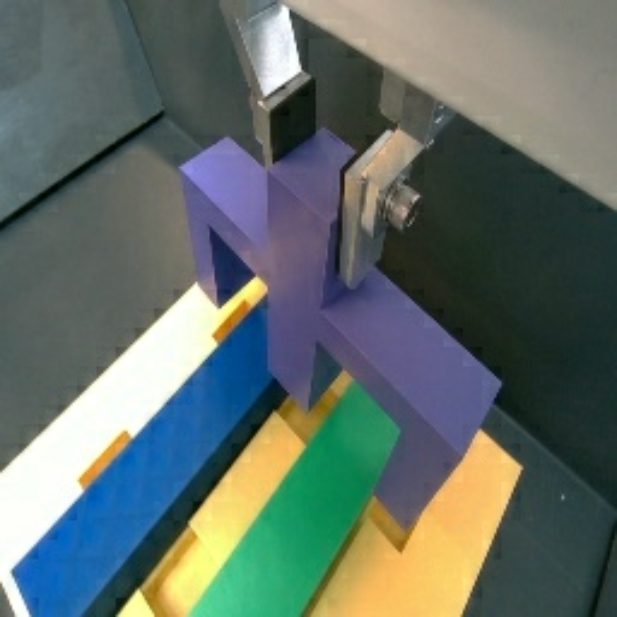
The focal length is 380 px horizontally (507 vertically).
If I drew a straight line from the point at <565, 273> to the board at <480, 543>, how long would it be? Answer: 0.136 m
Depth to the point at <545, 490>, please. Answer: 0.274 m
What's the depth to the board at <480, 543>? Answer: 0.208 m
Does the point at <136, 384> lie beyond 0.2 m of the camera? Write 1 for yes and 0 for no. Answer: 1
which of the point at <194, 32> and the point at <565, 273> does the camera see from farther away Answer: The point at <194, 32>
